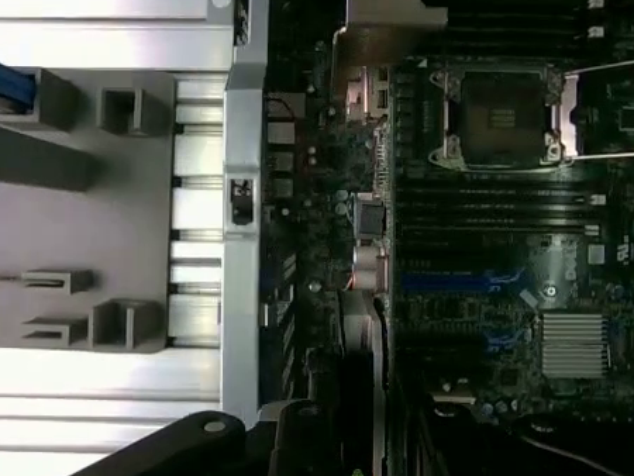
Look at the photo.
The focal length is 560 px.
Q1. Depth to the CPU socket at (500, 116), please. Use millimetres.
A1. 382 millimetres

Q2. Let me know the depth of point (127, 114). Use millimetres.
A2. 393 millimetres

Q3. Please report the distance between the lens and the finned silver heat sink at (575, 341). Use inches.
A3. 15.0 inches

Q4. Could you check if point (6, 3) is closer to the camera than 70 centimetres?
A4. Yes

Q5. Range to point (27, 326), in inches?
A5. 15.6 inches

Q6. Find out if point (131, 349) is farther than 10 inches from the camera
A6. Yes

